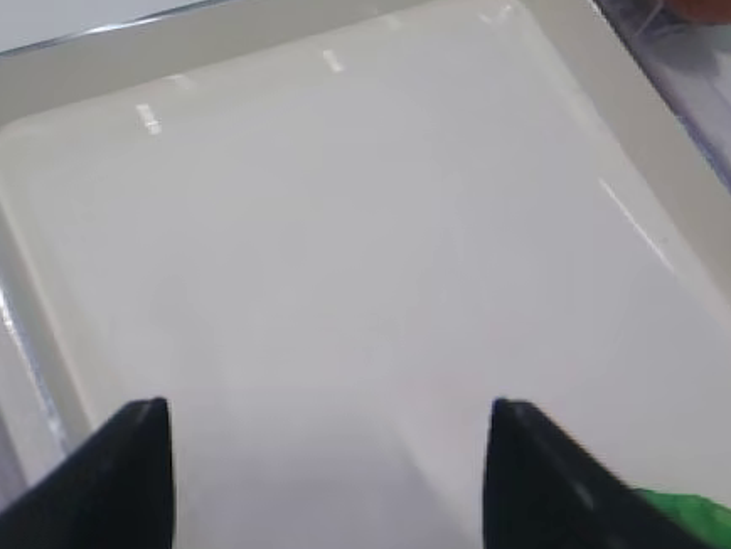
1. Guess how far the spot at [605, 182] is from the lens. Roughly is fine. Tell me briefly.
The camera depth at the spot at [605, 182] is 33 centimeters.
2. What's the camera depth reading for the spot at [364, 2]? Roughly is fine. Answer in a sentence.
Seen from the camera, the spot at [364, 2] lies at a depth of 33 centimeters.
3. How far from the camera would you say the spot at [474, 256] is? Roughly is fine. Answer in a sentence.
The estimated depth of the spot at [474, 256] from the camera is 31 centimeters.
